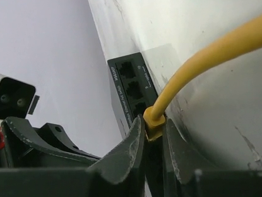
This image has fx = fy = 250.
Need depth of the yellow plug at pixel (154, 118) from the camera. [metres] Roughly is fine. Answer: 0.13
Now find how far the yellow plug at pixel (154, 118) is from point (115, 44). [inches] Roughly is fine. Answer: 7
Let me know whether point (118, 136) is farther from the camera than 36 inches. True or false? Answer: False.
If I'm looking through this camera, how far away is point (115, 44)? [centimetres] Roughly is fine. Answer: 28
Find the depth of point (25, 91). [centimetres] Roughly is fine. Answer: 27
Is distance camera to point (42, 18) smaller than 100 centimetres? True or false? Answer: True.
